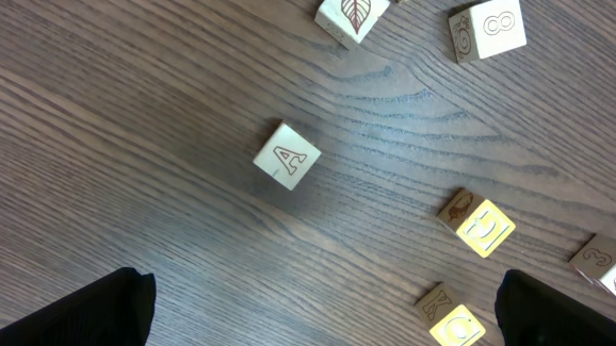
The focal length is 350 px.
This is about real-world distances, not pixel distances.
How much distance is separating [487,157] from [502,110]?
0.034m

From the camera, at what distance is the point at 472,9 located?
0.640ft

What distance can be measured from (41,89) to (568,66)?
353mm

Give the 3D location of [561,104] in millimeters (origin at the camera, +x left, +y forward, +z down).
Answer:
(-179, 239, -48)

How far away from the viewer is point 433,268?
259 millimetres

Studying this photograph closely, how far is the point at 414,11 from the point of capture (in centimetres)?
22.2

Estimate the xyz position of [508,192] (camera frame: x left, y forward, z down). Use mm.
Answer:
(-147, 250, 14)

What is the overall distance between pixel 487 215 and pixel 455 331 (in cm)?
8.4

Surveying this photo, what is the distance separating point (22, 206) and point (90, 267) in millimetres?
60

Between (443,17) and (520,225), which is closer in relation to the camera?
(443,17)

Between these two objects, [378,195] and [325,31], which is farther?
[378,195]

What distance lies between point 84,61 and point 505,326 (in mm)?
258

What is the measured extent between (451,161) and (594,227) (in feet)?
0.420

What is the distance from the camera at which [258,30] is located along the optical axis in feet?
0.723

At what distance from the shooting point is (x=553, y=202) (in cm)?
25.4

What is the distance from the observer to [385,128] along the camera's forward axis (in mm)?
237

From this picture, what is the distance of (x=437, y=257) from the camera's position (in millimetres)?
257

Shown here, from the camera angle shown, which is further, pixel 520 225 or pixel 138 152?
pixel 520 225

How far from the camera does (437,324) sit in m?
0.234

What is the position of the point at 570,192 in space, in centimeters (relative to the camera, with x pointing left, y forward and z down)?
(-19.6, 25.3, 1.4)

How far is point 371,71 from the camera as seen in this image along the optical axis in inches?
9.01
